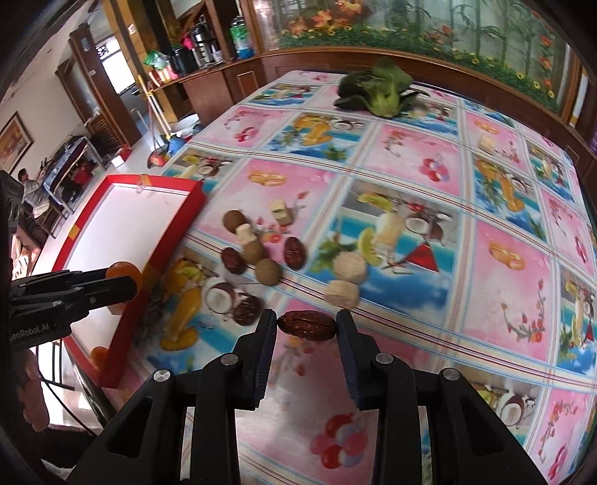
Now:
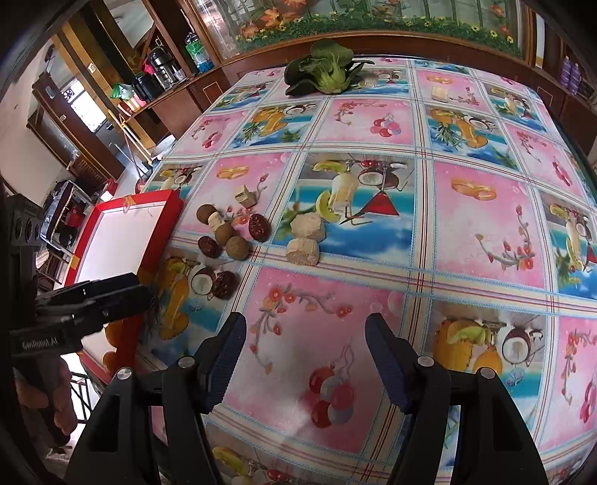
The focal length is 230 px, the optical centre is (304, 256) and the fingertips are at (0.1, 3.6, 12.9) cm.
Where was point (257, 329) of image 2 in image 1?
[278, 366]
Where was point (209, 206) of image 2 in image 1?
[239, 214]
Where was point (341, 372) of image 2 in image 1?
[359, 421]
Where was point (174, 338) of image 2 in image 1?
[177, 352]
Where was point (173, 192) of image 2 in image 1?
[197, 183]
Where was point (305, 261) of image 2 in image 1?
[342, 304]
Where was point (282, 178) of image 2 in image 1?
[324, 200]
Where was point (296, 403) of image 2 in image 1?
[307, 443]
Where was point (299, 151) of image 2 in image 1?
[344, 174]
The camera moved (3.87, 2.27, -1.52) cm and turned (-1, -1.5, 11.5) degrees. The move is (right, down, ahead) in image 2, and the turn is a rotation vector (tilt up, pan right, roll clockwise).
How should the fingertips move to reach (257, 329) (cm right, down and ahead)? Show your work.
Match in image 1: (278, 366)
Lens distortion: small
Without the rotation = (278, 366) rotated by (1, 1.5, -11.5) degrees = (306, 363)
Disparity in x = 306 - 257 = 49 px
Pixels from centre = 306 - 304 = 2 px
Depth = (focal length * move right - pixels from centre * move ahead) / disparity = (230 * 3.87 - 2 * (-1.52)) / 49 = (890.1 - (-3.04)) / 49 = 893.14 / 49 = 18.2 cm
Right of the camera ≈ -3.9 cm
Down from the camera ≈ 6.1 cm
From the fingertips = (right, down, depth) - fingertips = (-3.9, 6.1, 18.2) - (0.1, 3.6, 12.9) = (-4.0, 2.5, 5.3) cm
Between the fingers? no
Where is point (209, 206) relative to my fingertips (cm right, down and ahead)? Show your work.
Match in image 1: (239, 214)
Lens distortion: too large to triangulate
Estimated depth ≈ 23.3 cm
Right of the camera ≈ -10.4 cm
Down from the camera ≈ -5.5 cm
From the fingertips = (right, down, depth) - fingertips = (-10.4, -5.5, 23.3) - (0.1, 3.6, 12.9) = (-10.5, -9.1, 10.4) cm
Between the fingers? no
